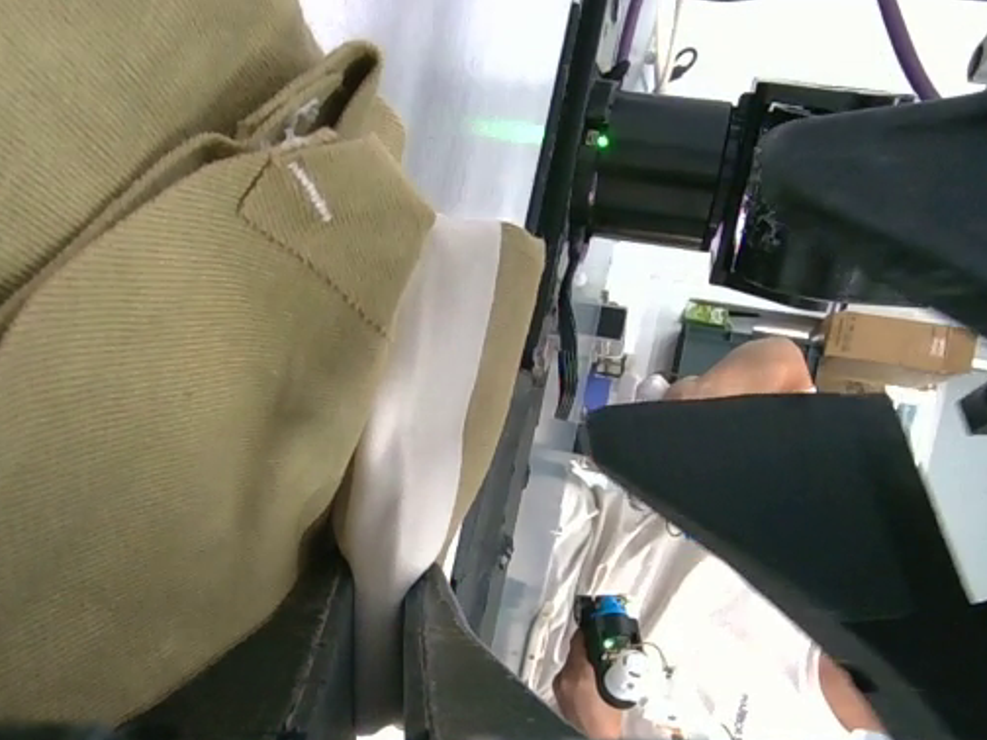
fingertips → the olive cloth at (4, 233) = 4 inches
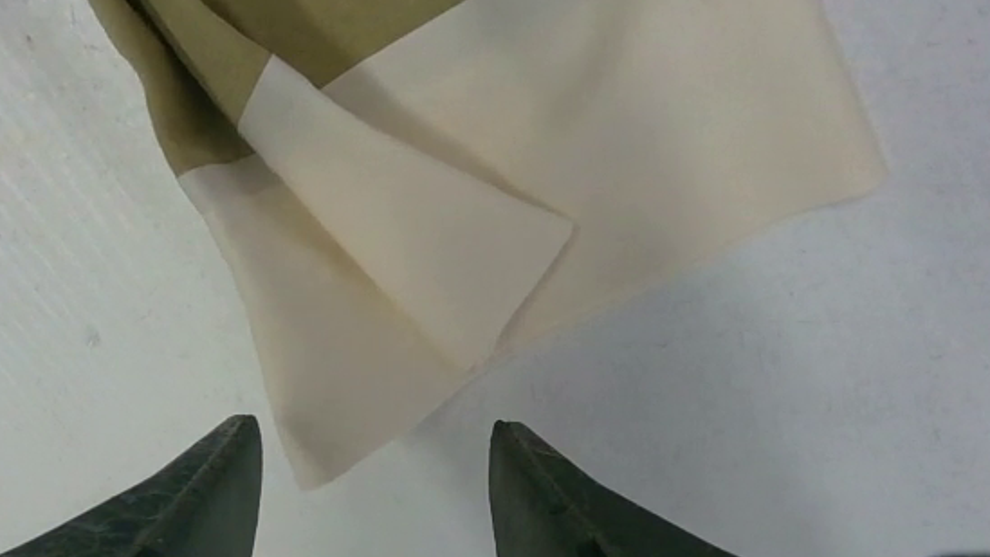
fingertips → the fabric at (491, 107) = 3 inches
